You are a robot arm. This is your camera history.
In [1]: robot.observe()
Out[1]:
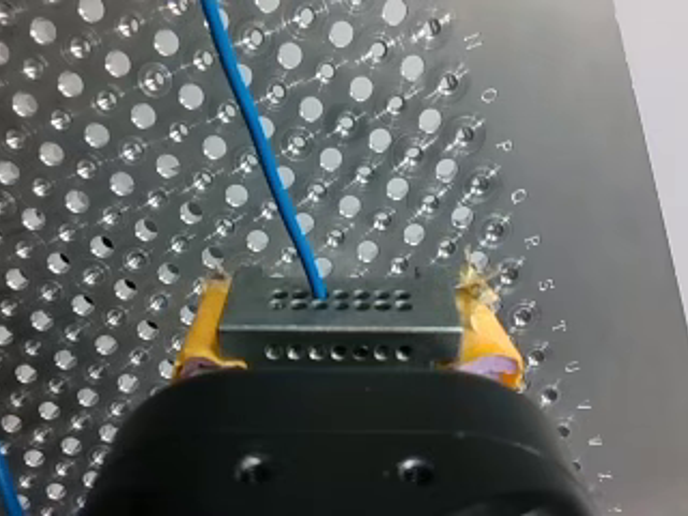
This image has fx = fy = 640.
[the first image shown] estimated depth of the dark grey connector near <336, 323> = 10.7 cm
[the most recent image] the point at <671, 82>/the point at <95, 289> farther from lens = The point at <671, 82>
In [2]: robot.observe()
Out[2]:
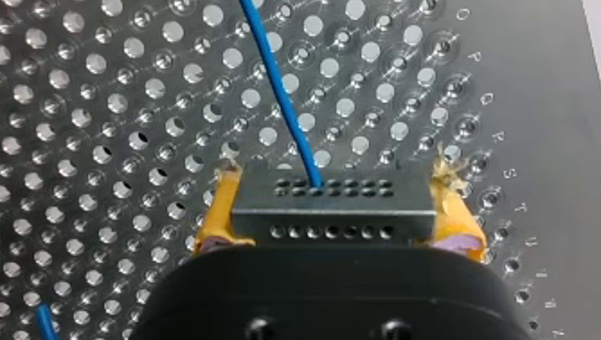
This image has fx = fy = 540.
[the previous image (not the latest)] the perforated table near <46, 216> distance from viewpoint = 25.9 cm
